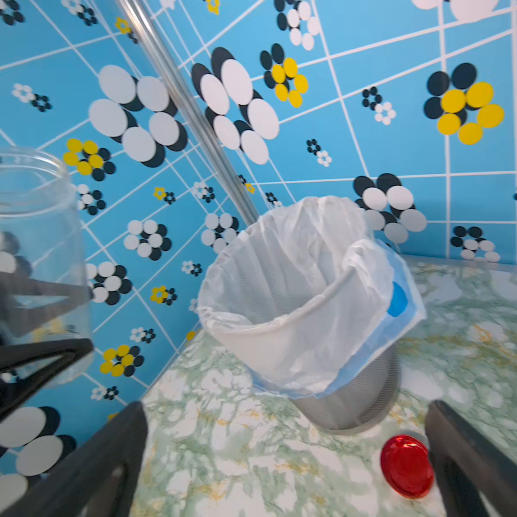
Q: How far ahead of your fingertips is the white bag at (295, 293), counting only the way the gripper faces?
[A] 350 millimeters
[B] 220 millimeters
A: A
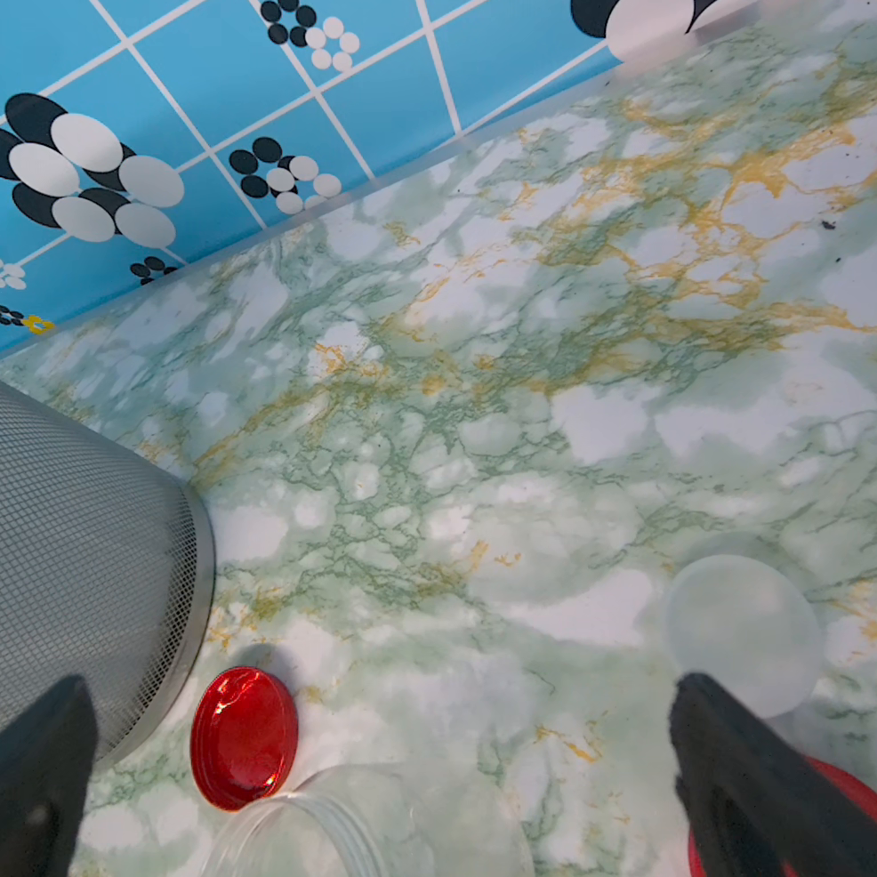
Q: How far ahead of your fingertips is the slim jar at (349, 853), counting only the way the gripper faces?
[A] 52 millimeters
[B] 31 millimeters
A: B
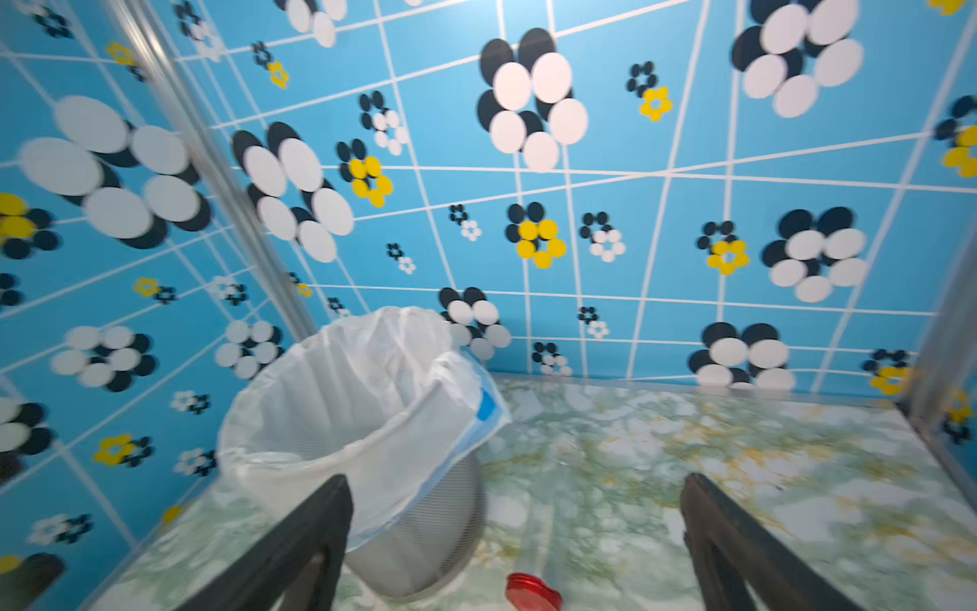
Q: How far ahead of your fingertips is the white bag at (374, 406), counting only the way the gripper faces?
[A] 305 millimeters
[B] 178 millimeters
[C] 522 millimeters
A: A
